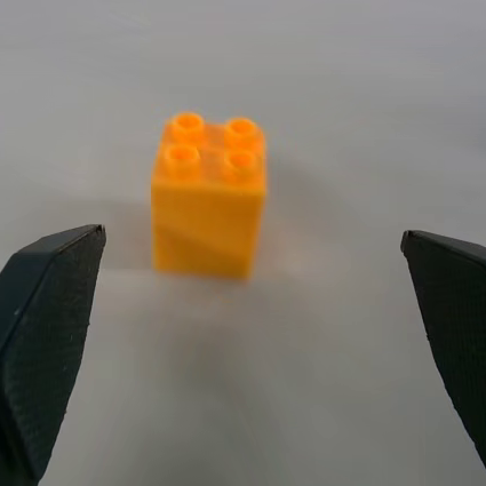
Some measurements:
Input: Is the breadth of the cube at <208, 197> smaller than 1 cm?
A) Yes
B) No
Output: B
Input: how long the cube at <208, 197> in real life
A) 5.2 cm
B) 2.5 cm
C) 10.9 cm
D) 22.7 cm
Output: A
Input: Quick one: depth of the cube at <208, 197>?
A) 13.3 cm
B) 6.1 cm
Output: A
